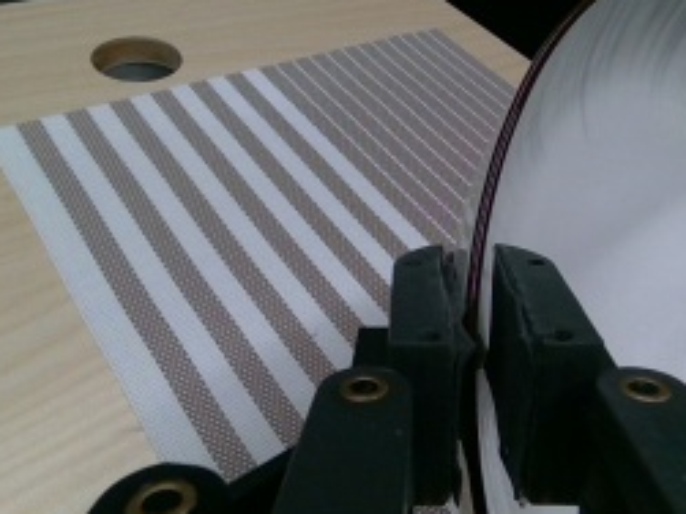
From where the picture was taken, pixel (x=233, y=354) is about 24.2cm away.
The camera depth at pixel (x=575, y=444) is 7.2cm.
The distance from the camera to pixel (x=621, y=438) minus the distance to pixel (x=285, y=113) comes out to -29.2cm.
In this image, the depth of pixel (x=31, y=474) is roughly 20.6cm.
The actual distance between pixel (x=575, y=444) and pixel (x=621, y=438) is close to 1.3cm.
